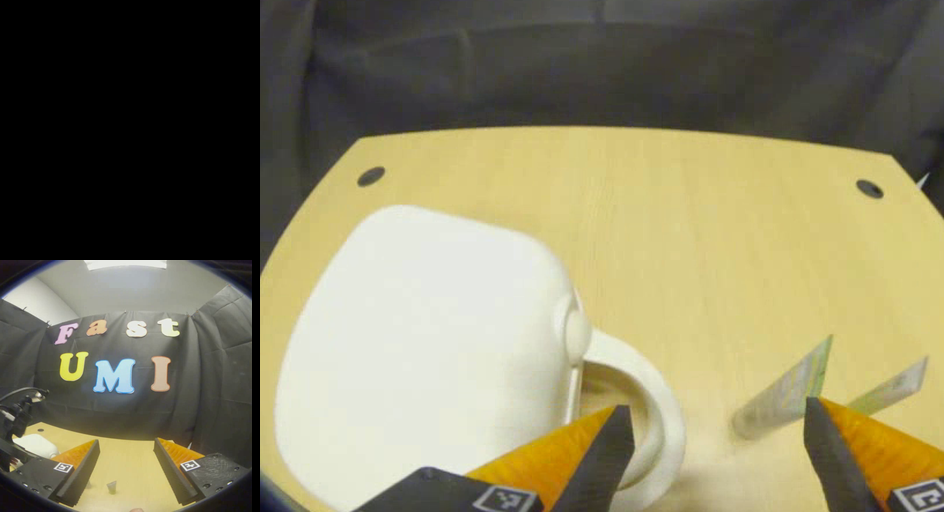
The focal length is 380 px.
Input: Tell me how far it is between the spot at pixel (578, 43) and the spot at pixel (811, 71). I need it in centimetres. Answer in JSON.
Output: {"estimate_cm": 54.0}
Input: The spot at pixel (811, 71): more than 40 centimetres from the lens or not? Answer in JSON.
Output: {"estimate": true}
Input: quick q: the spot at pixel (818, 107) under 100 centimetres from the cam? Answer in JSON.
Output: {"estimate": true}
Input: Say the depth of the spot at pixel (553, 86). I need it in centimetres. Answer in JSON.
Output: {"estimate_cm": 80.0}
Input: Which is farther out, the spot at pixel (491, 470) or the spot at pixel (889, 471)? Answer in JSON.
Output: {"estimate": "spot at pixel (491, 470)"}
